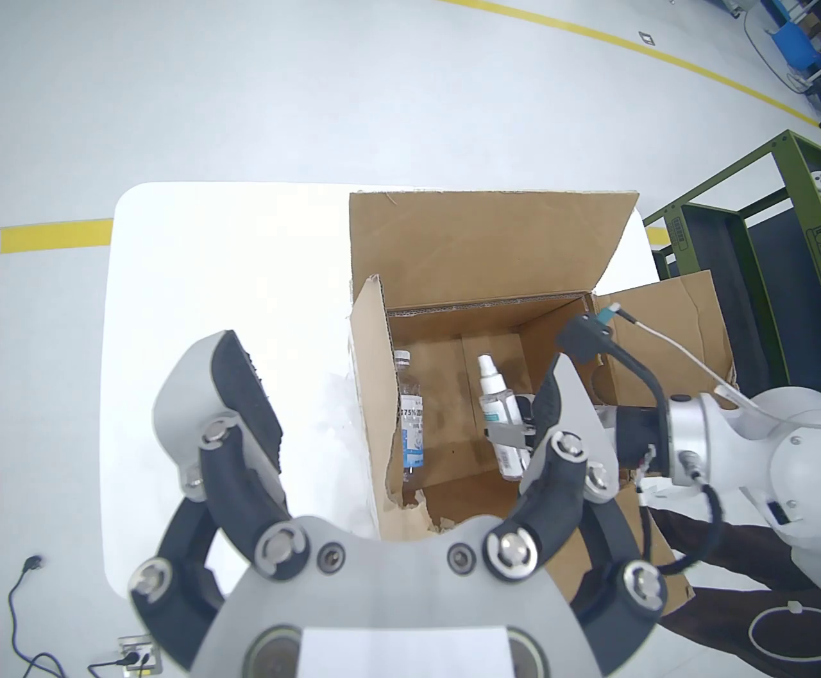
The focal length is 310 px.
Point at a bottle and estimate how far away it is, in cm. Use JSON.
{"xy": [408, 387], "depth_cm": 42.1}
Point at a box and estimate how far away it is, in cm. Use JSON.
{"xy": [457, 276], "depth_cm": 31.5}
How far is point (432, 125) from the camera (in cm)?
138.2
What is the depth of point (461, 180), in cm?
135.3
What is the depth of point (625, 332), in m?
0.364
